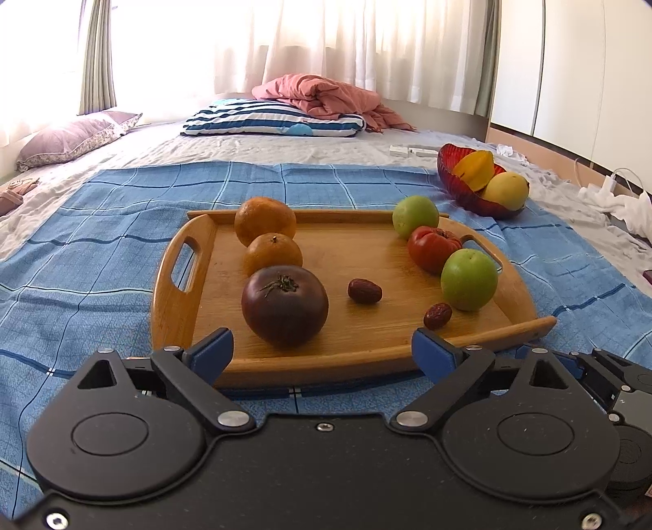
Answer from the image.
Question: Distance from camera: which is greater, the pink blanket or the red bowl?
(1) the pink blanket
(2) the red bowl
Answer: 1

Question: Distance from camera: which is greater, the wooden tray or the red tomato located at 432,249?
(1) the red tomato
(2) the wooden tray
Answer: 1

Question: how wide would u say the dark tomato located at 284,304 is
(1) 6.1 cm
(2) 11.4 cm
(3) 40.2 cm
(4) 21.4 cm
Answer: 1

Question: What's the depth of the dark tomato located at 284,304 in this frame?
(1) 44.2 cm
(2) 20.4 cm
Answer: 2

